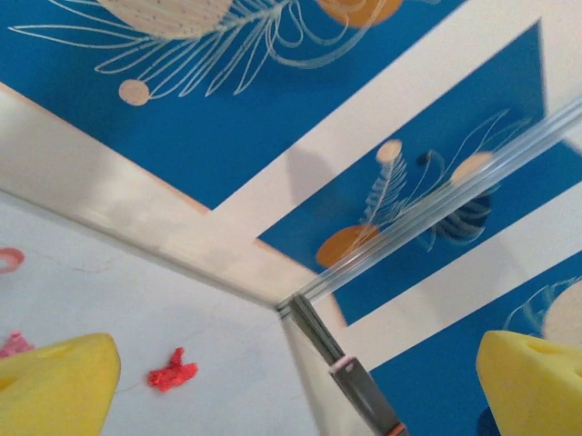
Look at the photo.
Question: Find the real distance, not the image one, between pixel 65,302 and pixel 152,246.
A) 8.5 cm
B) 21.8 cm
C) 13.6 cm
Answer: B)

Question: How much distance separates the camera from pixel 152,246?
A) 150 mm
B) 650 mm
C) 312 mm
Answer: B)

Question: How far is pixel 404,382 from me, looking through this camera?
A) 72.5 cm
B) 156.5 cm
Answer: A)

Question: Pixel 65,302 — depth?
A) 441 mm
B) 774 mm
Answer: A)

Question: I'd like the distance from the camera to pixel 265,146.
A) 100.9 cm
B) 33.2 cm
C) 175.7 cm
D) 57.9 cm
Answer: D)

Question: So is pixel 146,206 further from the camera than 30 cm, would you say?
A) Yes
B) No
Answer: A)

